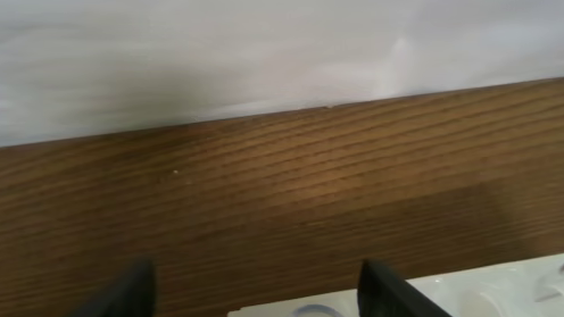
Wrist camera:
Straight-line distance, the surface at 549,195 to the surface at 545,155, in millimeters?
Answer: 33
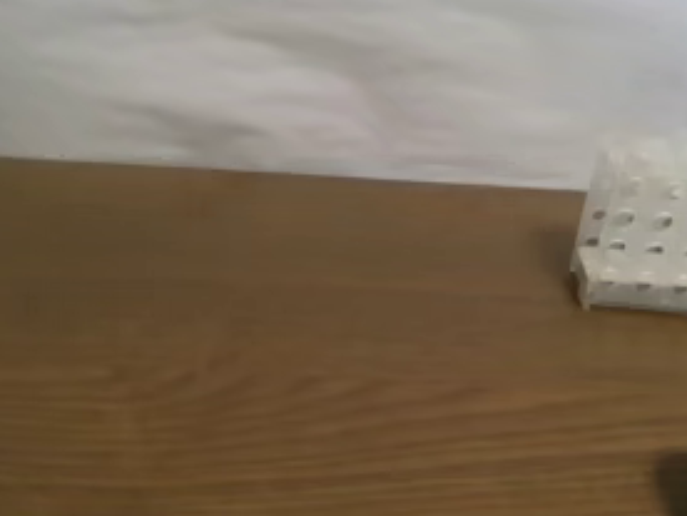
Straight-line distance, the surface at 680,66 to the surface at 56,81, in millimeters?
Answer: 461
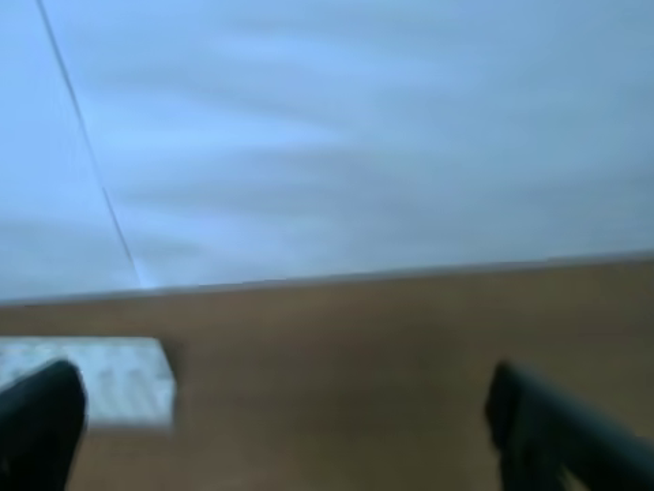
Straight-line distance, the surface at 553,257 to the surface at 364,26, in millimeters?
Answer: 442
